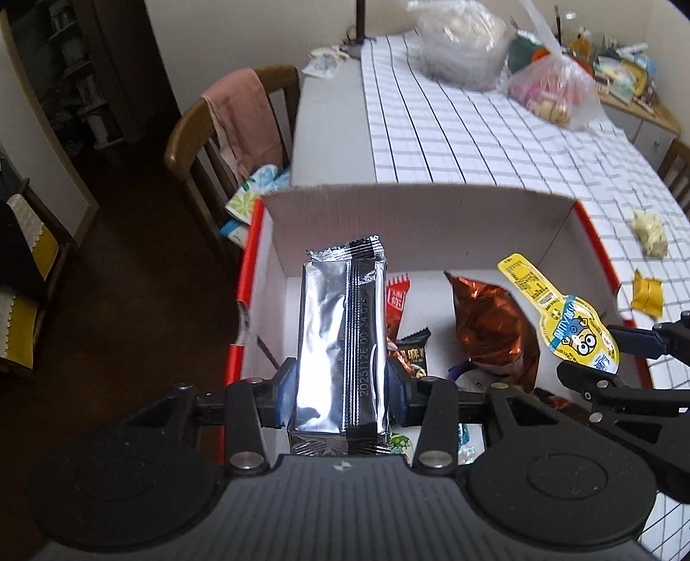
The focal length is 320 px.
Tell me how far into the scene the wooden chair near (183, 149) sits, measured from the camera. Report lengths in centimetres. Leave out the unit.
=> 48.4
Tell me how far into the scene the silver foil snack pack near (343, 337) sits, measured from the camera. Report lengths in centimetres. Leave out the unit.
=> 14.1
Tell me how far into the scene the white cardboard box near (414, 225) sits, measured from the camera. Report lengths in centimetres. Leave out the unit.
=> 26.4
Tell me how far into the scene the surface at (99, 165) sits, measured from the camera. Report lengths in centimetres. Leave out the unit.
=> 191.4
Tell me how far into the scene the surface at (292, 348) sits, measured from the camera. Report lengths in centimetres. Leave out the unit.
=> 28.0
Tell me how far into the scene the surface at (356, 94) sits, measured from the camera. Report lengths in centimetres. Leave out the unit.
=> 53.7
